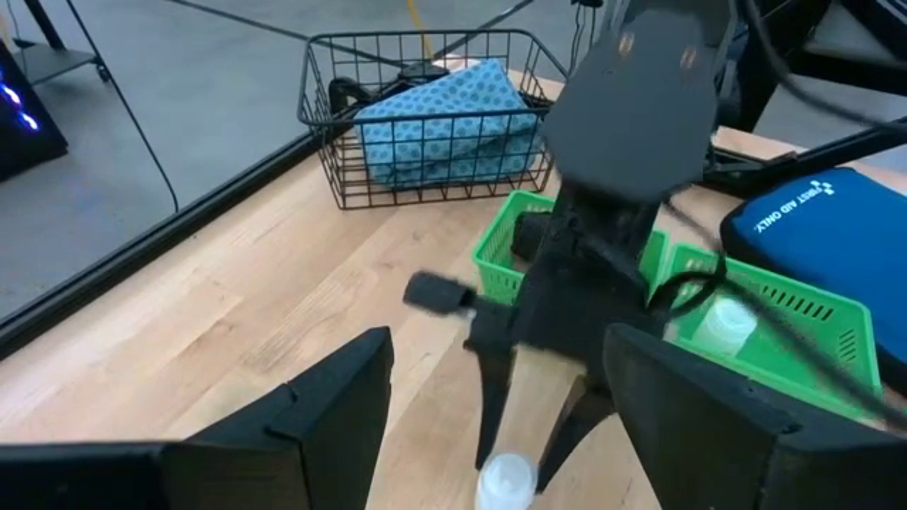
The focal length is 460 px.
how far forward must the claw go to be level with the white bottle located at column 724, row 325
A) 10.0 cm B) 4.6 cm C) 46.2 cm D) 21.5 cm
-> D
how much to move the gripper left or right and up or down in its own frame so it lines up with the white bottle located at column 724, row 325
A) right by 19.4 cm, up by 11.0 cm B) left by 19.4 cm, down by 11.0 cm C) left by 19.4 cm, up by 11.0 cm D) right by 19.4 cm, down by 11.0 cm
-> D
